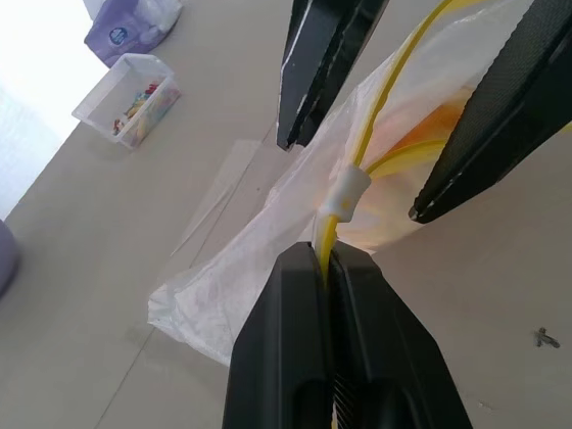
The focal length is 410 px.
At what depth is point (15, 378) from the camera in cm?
32.7

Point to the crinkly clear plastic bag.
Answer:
(250, 271)

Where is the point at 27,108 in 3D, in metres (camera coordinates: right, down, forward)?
(-0.468, -0.192, 0.727)

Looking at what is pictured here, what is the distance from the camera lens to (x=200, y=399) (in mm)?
214

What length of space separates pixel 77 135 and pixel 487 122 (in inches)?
23.36

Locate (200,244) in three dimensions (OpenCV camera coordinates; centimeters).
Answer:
(-6.1, 2.2, 28.9)

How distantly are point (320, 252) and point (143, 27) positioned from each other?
58.9cm

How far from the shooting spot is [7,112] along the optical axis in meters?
0.708

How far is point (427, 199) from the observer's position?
9.1 cm

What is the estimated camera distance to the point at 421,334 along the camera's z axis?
67 millimetres

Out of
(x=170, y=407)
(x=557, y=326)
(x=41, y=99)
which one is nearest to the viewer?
(x=557, y=326)

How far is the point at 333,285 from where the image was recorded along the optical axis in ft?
0.261

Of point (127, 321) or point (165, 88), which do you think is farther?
point (165, 88)

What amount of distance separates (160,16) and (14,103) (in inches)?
13.62

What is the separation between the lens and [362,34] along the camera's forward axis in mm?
83

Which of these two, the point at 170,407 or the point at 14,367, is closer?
the point at 170,407

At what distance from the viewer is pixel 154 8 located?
0.568 m
